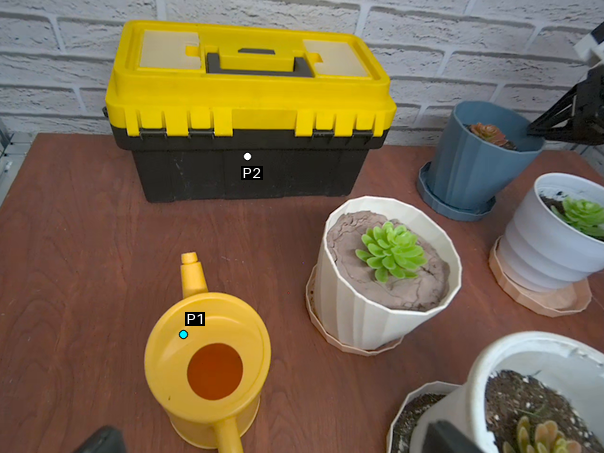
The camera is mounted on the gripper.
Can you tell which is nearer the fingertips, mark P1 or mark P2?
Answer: Mark P1
